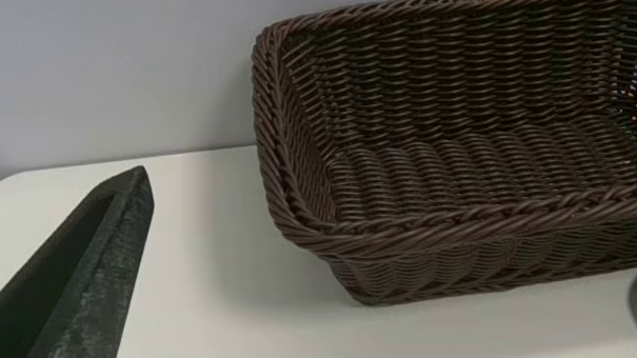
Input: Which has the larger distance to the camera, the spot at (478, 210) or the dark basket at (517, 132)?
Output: dark basket at (517, 132)
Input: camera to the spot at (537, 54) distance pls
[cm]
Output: 46.3
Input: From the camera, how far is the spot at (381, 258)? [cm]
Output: 31.9
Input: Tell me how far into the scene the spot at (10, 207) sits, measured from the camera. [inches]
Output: 19.4
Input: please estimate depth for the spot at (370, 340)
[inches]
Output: 15.1
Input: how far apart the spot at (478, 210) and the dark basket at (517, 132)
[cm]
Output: 19.2
